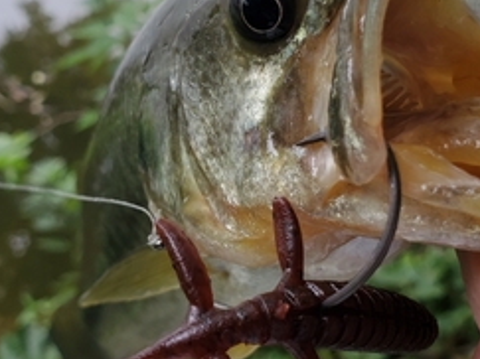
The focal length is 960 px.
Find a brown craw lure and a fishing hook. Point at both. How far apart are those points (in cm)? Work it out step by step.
Brown craw lure: at (236, 328), depth ≈ 19.1 cm
Fishing hook: at (386, 231), depth ≈ 20.1 cm
Difference across the image ≈ 3.6 cm
Depth difference = 20.1 - 19.1 = 1.0 cm
Total distance = √(difference across the image² + depth difference²) = √(3.6² + 1.0²) = 3.7 cm
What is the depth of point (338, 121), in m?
0.202
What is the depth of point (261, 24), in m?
0.237
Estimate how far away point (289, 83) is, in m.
0.228
